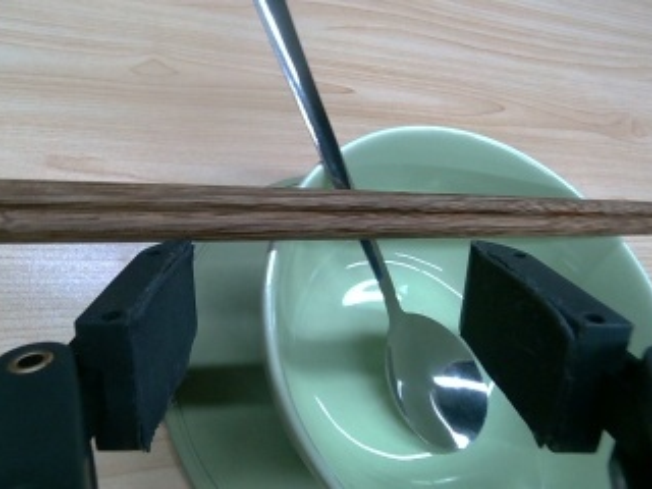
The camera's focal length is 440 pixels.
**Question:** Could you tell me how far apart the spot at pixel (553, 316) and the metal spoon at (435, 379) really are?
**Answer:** 7.7 cm

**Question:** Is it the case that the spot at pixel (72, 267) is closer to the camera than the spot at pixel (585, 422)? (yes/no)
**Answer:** No

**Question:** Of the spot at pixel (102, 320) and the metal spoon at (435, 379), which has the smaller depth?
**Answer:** The spot at pixel (102, 320)

